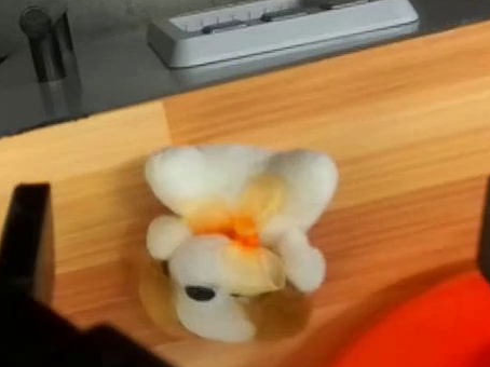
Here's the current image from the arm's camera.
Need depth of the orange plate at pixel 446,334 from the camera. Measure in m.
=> 0.246
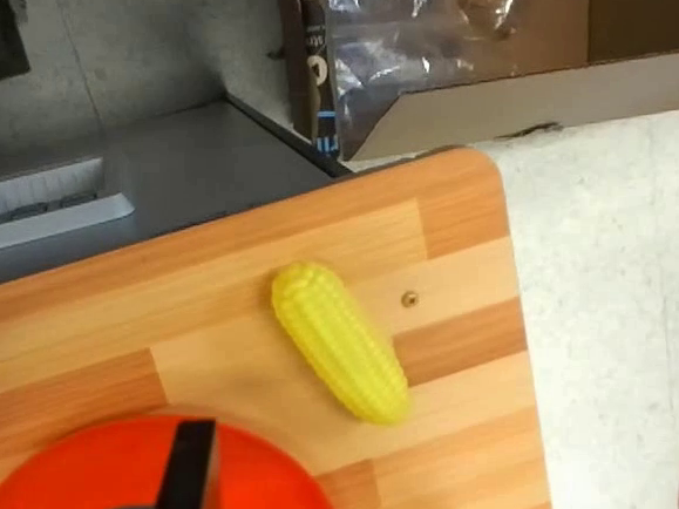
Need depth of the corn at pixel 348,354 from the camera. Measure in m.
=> 0.383
